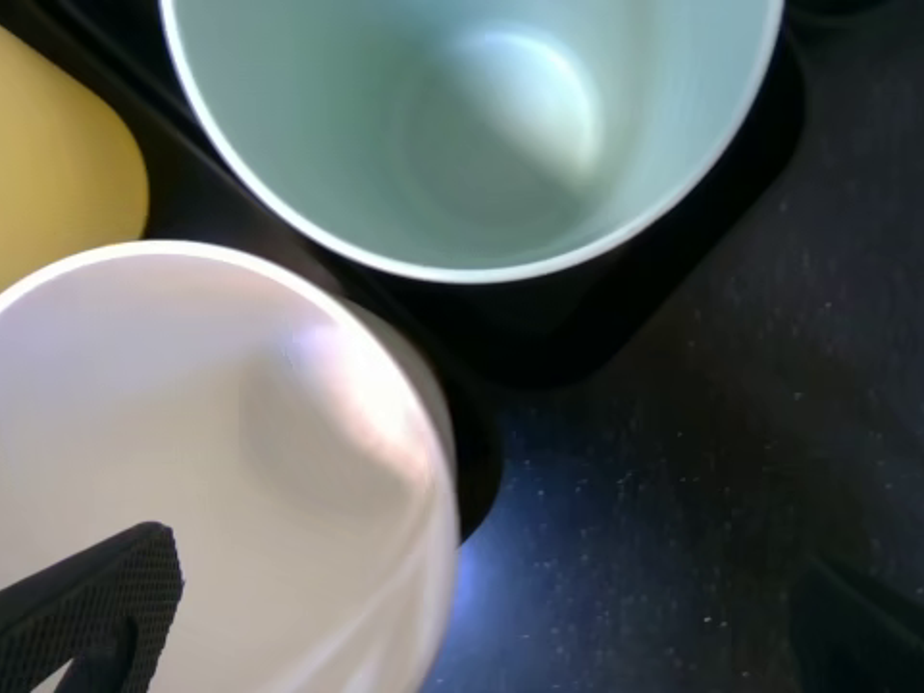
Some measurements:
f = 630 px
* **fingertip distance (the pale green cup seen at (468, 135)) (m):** 0.100
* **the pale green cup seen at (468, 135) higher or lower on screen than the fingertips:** higher
